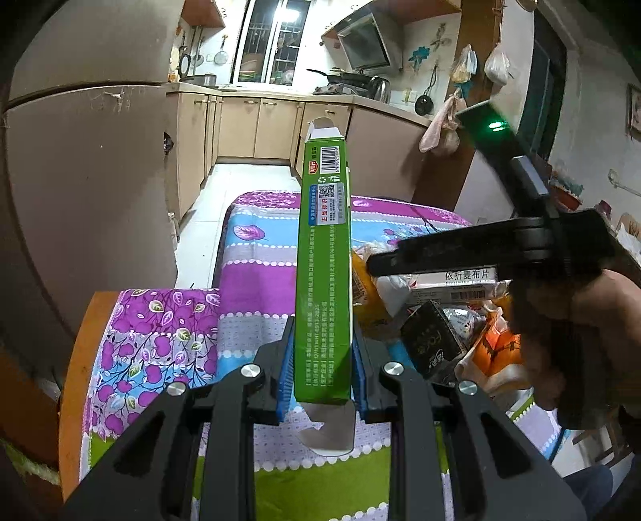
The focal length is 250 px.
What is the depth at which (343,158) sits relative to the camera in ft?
0.43

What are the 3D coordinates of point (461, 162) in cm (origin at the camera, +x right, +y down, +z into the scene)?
(70.5, -52.2, 102.9)

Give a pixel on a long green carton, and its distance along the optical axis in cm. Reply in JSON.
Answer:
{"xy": [325, 256], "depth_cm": 11.1}

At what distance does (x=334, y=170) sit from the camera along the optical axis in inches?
5.05

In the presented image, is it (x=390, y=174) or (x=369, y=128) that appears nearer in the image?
(x=369, y=128)

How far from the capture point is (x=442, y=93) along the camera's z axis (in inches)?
40.57

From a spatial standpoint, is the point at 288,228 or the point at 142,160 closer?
the point at 288,228

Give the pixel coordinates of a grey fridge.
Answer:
[80, 192]

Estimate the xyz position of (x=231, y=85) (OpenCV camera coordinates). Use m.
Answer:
(-1.070, -2.093, 2.168)

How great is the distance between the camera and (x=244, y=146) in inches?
91.52

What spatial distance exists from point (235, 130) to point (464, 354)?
270.2 centimetres

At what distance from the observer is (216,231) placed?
4.183 feet

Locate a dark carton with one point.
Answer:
(432, 341)

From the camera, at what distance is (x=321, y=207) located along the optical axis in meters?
0.12

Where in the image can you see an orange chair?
(80, 360)

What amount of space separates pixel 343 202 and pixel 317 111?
1743 millimetres

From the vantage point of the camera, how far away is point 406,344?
0.679 ft

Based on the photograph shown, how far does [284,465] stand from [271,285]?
0.18 meters

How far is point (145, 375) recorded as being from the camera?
7.42 inches

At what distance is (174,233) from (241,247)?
98.1 centimetres
